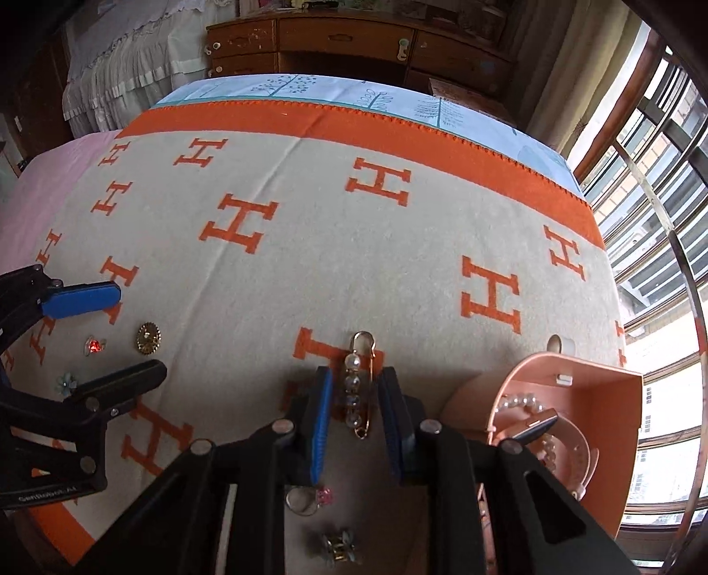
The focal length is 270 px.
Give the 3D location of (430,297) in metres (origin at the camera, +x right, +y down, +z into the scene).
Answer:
(0.044, -0.004, 0.153)

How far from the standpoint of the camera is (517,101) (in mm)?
537

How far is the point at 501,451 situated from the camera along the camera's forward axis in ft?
0.203

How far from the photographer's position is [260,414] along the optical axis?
0.119m

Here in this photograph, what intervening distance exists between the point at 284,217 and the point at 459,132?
0.763 feet

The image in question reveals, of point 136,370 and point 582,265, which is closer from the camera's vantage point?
point 136,370

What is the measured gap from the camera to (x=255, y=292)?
0.145m

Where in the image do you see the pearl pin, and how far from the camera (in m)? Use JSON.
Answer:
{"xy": [355, 381], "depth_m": 0.128}

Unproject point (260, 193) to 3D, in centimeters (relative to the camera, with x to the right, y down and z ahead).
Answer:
(-6.9, -8.1, 17.6)

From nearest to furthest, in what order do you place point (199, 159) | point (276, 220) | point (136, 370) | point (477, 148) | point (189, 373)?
point (136, 370)
point (189, 373)
point (276, 220)
point (199, 159)
point (477, 148)

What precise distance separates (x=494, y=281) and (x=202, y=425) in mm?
195

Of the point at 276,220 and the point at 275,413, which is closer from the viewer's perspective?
the point at 275,413

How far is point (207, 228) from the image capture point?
0.160m

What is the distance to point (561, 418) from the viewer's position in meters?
0.105

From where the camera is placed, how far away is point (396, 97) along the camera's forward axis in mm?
273

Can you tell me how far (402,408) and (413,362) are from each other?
51 millimetres

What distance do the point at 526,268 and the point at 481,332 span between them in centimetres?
7.2

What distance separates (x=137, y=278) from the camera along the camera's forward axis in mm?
141
